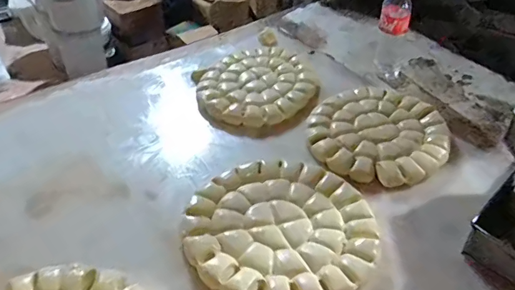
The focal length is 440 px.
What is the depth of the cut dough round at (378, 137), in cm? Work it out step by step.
Edges: (307, 137), (451, 137)
Physical size ≈ 28.4 cm
Apparent size = 451 − 307 = 144 px
Depth = focal length × physical size ÷ apparent size = 440 × 28.4 ÷ 144 = 86.8 cm
